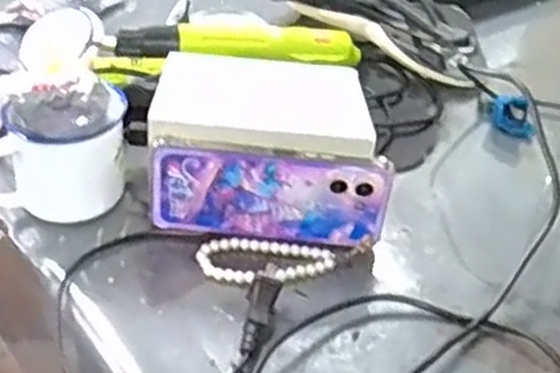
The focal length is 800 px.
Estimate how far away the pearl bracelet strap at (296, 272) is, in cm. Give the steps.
Edge pixels: (197, 250), (367, 251)
Actual size parallel to the image plane ~ 12.1 cm
Size in the image = sqrt((367 - 197)**2 + (251 - 250)**2) = 170 px
Depth = focal length * actual size / size in the image = 800 * 12.1 / 170 = 56.9 cm
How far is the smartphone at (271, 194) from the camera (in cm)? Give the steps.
Edge pixels: (150, 187), (388, 202)
Actual size parallel to the image plane ~ 16.8 cm
Size in the image = sqrt((388 - 150)**2 + (202 - 187)**2) = 238 px
Depth = focal length * actual size / size in the image = 800 * 16.8 / 238 = 56.5 cm
